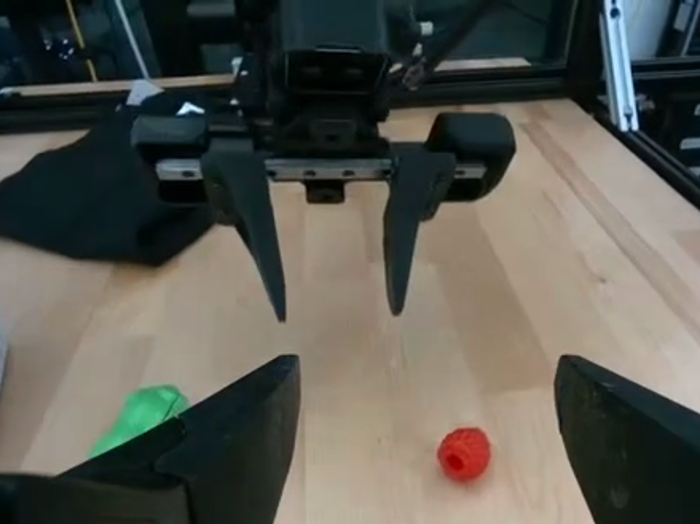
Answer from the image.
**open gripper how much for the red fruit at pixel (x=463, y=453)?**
0.9 in.

